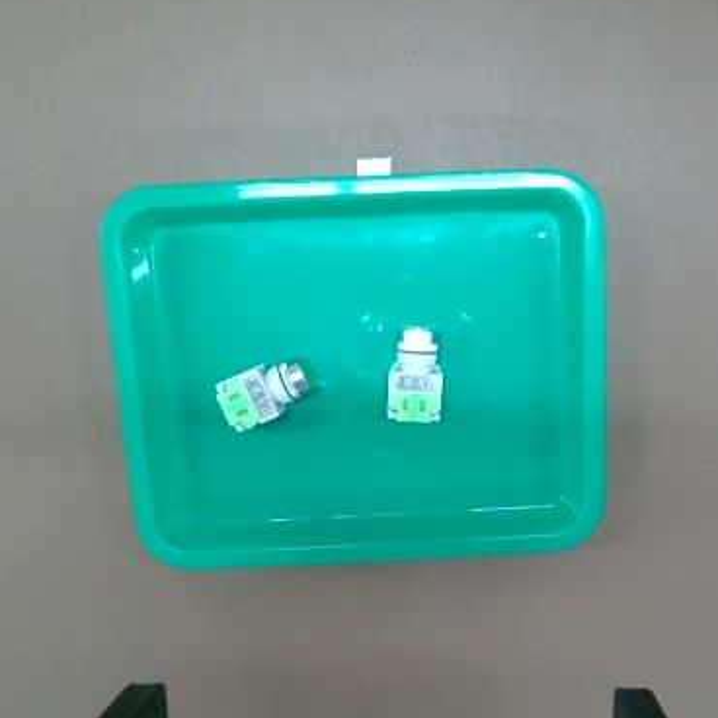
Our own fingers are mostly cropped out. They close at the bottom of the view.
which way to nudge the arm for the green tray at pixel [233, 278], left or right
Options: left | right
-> left
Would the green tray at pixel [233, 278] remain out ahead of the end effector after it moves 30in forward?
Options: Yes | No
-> No
